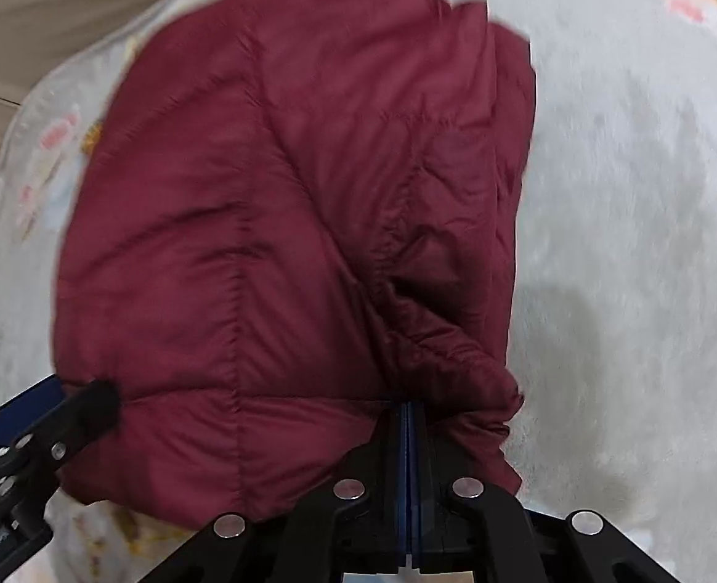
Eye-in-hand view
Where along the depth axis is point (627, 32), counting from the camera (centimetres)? 18.4 cm.
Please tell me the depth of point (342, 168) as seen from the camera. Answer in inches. 4.8 in.
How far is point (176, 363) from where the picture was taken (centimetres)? 12.1 cm.
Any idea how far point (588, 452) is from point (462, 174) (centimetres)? 12.7 cm.
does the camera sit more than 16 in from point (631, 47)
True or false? False.
